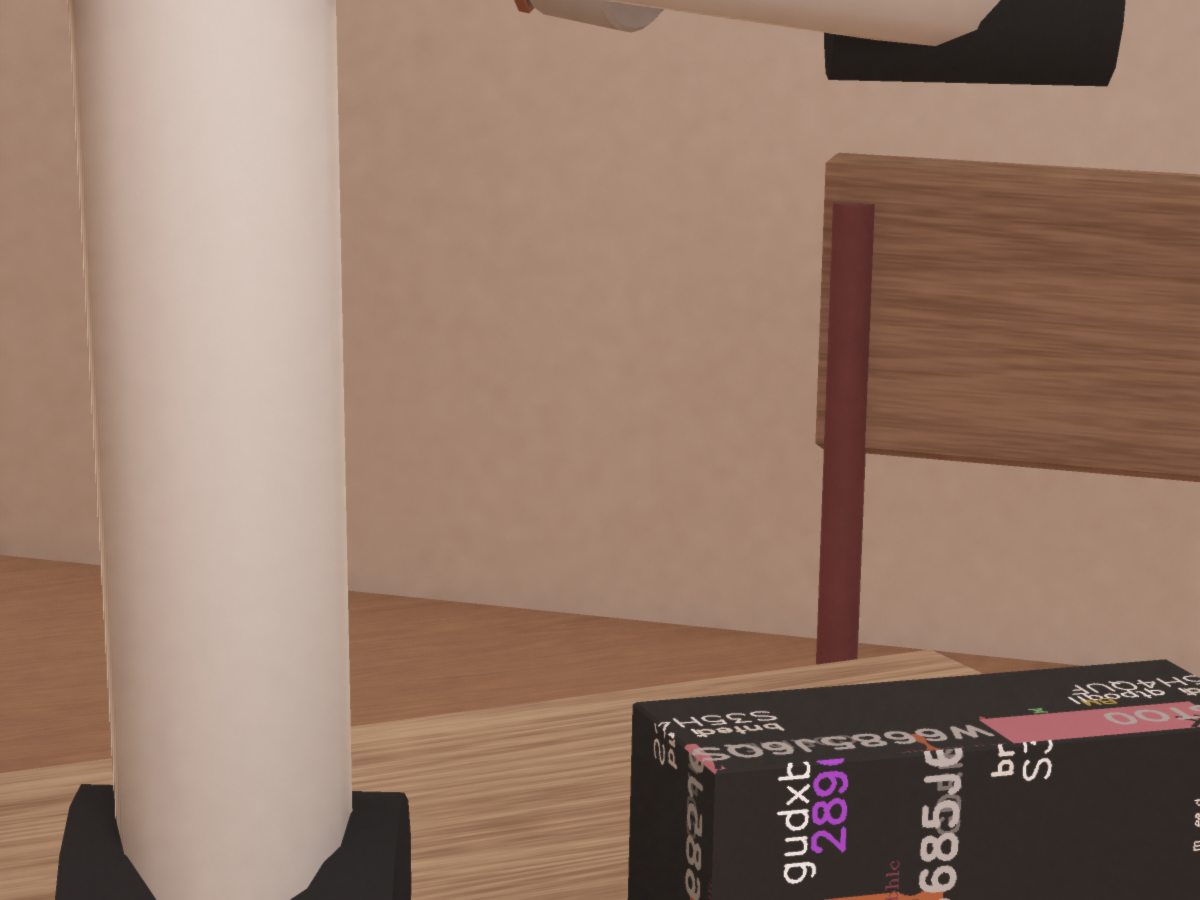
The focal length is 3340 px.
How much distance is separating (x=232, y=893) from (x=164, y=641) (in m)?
0.076

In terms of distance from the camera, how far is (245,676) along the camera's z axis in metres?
0.845

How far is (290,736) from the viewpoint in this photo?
86.0 centimetres

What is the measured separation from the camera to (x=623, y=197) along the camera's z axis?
162.59 inches

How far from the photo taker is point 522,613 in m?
4.258

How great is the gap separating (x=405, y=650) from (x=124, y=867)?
3201 mm

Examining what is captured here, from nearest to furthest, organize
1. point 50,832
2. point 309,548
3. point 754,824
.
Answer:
1. point 754,824
2. point 309,548
3. point 50,832

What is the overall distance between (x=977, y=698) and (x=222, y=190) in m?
0.228

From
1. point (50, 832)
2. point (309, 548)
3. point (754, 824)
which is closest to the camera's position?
point (754, 824)

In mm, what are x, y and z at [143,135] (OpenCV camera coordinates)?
(-107, -74, 781)

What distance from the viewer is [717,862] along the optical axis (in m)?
0.784

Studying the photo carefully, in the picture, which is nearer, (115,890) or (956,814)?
(956,814)

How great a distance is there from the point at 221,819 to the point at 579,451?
3.353 m

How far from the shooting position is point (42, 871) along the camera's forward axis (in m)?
1.247

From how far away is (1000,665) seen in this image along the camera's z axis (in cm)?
407.3

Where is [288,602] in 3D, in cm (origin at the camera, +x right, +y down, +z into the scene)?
(-7.9, 3.8, 84.2)

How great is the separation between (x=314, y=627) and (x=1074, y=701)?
0.634ft

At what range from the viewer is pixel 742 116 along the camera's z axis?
13.335ft

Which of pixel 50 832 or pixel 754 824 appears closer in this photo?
pixel 754 824

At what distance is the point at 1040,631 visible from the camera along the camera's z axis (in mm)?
4087

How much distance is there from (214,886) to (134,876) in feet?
0.082

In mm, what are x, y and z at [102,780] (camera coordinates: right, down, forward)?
(-201, 134, 1353)

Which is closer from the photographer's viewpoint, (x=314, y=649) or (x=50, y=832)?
(x=314, y=649)
